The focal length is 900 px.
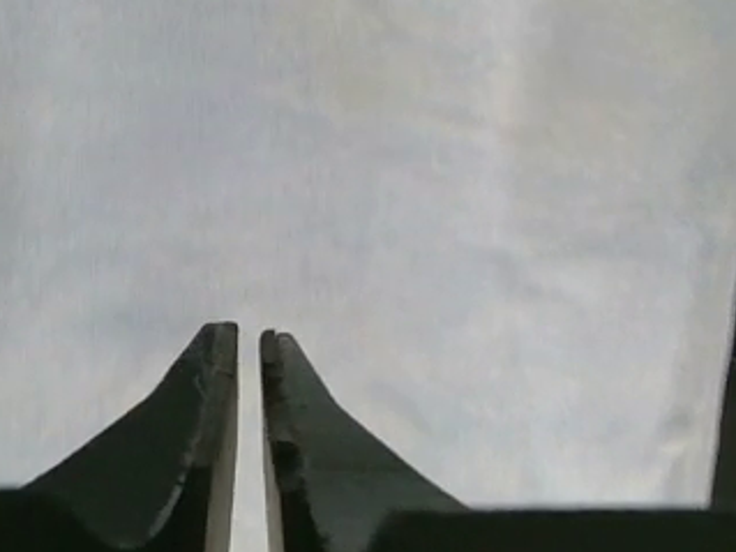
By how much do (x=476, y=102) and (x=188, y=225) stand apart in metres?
0.114

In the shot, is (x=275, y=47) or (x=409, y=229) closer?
(x=275, y=47)

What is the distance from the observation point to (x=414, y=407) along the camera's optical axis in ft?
1.065

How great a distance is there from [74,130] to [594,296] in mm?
214

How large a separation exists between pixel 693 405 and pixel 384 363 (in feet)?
0.546

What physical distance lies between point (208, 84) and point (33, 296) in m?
0.080

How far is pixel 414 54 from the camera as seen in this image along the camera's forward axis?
0.299 meters

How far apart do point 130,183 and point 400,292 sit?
0.341ft

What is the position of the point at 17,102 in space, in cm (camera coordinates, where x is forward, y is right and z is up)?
(23.2, -9.5, 4.7)

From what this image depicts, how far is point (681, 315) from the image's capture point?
0.395m

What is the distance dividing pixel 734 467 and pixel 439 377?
0.182 m

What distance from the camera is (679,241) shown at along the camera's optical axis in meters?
0.386

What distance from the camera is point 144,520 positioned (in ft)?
0.230

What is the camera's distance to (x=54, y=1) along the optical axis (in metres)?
0.233

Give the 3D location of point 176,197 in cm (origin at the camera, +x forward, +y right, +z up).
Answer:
(26.2, -5.7, 2.3)

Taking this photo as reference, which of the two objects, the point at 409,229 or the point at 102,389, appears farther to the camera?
the point at 409,229

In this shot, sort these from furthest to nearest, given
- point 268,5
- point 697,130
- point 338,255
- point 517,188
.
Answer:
point 697,130 > point 517,188 > point 338,255 > point 268,5

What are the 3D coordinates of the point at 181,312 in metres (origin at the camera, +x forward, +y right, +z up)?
(0.269, -0.057, -0.011)

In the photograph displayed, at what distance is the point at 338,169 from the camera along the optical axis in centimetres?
29.1

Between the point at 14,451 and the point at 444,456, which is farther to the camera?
the point at 444,456

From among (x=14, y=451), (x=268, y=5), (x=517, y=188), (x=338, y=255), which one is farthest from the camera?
(x=517, y=188)

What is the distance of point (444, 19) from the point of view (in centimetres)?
30.4

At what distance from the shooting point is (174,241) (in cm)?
26.4
